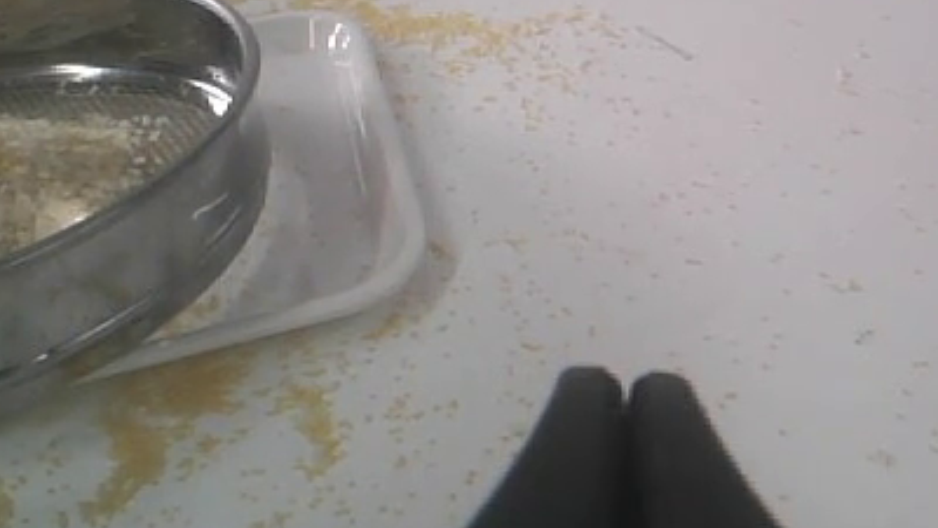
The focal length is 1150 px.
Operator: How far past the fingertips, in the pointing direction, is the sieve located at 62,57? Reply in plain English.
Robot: In the pointing direction, the distance still to close between the jaws and the sieve located at 62,57 is 33.7 cm.
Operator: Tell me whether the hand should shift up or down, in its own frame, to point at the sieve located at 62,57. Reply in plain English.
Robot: To aim directly at the sieve located at 62,57, the end effector must shift, in its own frame, down.
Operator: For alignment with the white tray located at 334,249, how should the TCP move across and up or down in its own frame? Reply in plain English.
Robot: The sideways and vertical offset from the gripper's axis to the white tray located at 334,249 is 9.5 cm left and 9.7 cm down.
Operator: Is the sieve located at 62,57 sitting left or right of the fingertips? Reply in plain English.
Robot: From the hand's current position, the sieve located at 62,57 is to the left.
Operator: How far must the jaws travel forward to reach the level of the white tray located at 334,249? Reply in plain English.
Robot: The white tray located at 334,249 lies ahead of the gripper tips, along the gripper axis, by 25.3 cm.
